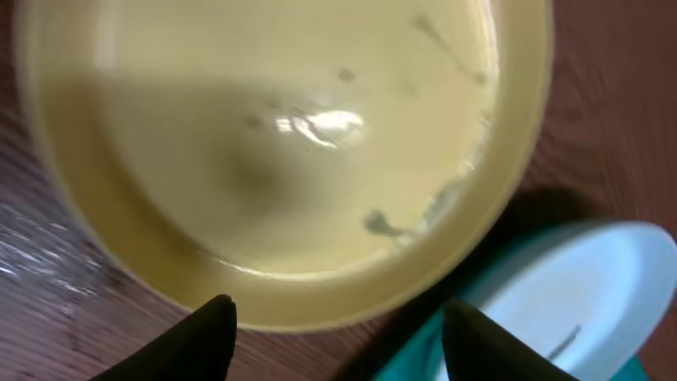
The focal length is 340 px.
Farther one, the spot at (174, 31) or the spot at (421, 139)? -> the spot at (421, 139)
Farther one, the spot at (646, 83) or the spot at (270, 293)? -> the spot at (646, 83)
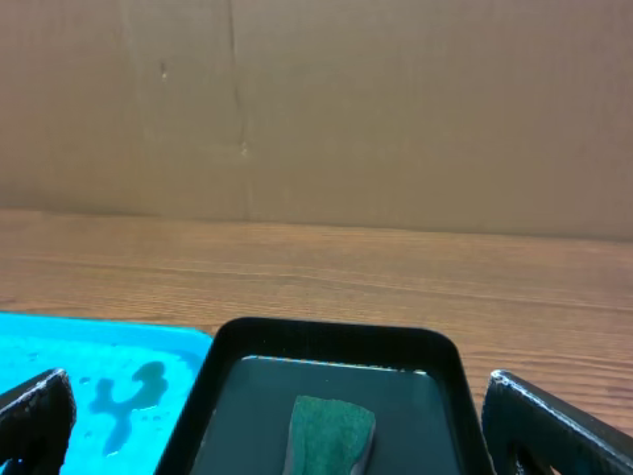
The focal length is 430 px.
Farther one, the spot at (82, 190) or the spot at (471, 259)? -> the spot at (82, 190)
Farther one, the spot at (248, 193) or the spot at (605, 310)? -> the spot at (248, 193)
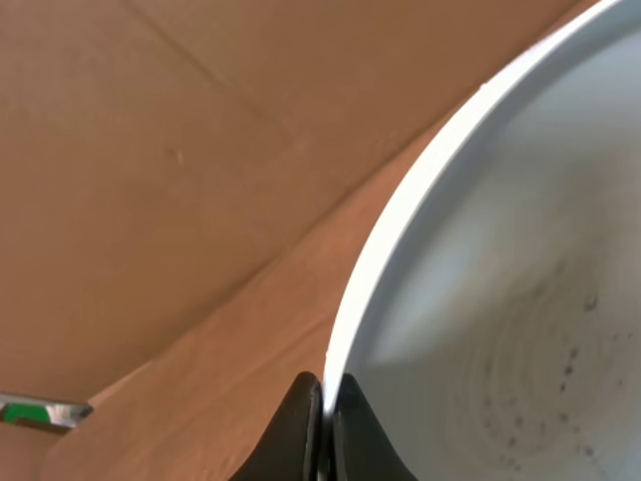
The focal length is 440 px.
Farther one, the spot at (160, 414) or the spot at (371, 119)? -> the spot at (160, 414)
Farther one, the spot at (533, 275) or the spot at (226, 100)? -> the spot at (226, 100)
